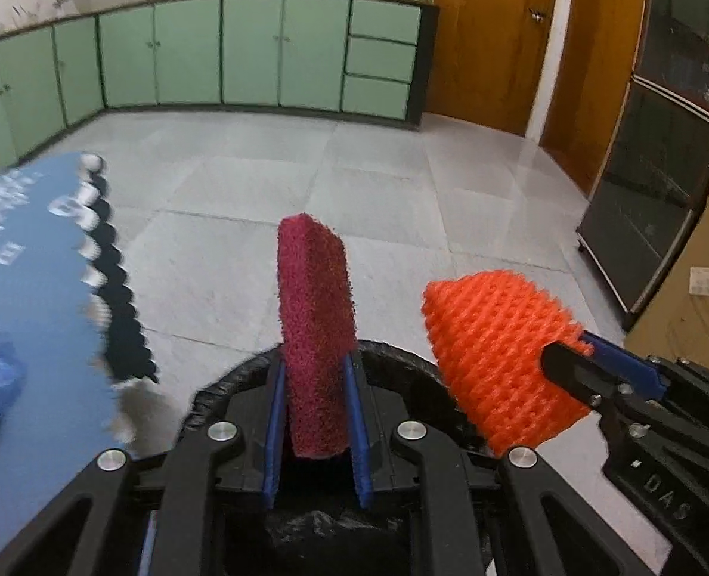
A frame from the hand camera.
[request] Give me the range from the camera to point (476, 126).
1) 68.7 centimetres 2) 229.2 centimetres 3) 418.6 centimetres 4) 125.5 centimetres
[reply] 2
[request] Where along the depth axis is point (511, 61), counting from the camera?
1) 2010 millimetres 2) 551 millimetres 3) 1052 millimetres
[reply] 1
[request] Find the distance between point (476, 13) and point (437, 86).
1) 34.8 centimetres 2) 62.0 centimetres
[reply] 2
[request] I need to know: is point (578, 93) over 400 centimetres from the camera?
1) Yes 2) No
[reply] 2
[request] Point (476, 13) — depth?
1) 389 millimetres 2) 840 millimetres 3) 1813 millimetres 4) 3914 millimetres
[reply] 3
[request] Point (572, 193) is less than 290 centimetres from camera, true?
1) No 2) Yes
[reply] 2
